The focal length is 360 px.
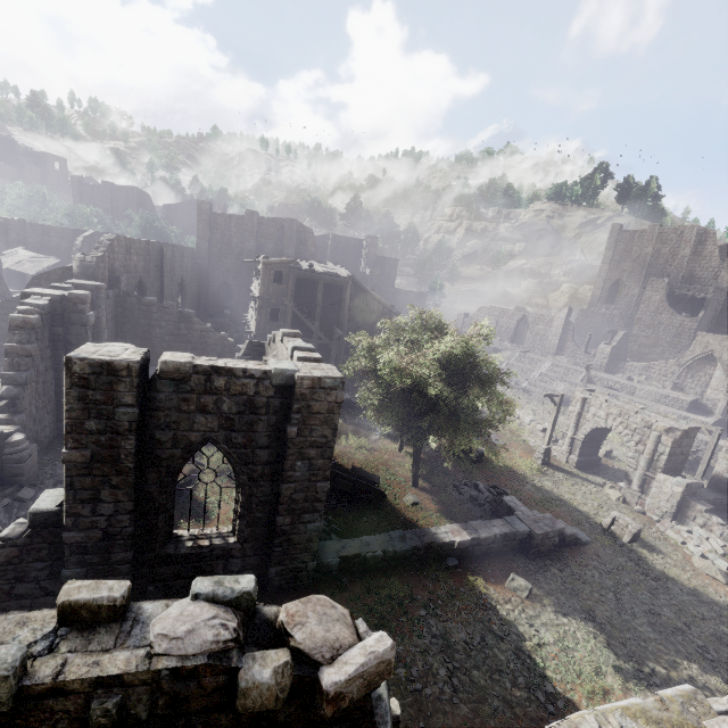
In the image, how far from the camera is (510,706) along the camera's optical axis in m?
8.71

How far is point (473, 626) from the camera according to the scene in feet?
35.2

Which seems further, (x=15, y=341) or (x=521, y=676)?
(x=15, y=341)

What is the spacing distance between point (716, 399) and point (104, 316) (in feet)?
158

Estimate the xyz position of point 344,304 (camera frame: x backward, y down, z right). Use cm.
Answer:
(-2964, -486, -162)

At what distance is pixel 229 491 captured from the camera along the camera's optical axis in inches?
577

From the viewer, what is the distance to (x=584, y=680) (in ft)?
31.6

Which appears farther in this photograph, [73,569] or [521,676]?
[521,676]

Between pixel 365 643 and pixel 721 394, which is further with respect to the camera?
pixel 721 394

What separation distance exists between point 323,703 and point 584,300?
288 feet

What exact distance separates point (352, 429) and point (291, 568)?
515 inches

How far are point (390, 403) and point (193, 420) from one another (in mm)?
8809

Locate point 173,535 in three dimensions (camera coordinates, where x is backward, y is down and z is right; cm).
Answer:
(-966, 455, -506)

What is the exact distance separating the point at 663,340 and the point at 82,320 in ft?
184

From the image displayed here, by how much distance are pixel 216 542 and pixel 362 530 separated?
19.2ft

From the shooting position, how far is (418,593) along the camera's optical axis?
37.8 feet

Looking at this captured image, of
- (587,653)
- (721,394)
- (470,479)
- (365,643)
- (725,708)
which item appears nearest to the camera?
(365,643)

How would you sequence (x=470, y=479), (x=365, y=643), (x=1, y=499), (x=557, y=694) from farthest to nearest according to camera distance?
(x=470, y=479)
(x=1, y=499)
(x=557, y=694)
(x=365, y=643)

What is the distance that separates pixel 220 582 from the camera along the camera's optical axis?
3.25 metres

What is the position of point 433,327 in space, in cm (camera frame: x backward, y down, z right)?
(-1719, -175, 330)

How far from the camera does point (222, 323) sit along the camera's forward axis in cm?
4016

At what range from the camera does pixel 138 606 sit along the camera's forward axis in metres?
3.14

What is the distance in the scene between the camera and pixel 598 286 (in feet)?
189
